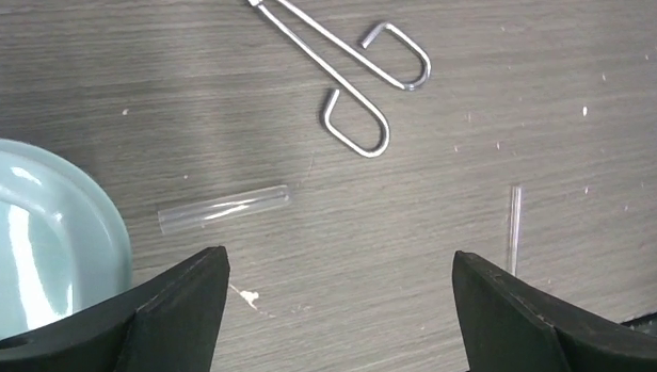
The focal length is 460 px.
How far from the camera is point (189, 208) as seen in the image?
0.26 meters

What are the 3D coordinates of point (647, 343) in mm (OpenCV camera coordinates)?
(50, 25, 69)

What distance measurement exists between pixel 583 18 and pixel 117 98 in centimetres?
31.2

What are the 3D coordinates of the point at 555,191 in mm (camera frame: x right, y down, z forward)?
(173, 4, 344)

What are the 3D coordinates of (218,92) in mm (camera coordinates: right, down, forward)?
(-61, -52, 259)

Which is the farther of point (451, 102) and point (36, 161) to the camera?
point (451, 102)

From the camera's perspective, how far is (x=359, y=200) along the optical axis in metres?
0.30

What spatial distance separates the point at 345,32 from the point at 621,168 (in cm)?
25.4

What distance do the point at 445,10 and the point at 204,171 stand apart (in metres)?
0.18

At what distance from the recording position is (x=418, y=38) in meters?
0.29

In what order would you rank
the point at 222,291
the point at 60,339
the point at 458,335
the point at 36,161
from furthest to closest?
the point at 458,335 → the point at 222,291 → the point at 36,161 → the point at 60,339

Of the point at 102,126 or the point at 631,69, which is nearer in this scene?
the point at 102,126

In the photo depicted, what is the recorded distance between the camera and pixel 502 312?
9.8 cm

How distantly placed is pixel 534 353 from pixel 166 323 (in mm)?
75

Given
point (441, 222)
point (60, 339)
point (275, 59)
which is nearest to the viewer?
point (60, 339)

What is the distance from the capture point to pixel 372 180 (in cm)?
29.7

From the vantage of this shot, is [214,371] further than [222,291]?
Yes

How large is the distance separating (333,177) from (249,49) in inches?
3.51

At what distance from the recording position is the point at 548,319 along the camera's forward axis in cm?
8.4

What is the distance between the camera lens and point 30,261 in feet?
0.79

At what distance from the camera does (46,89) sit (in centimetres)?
23.4

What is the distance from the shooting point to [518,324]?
3.51 inches

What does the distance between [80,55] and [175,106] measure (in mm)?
50
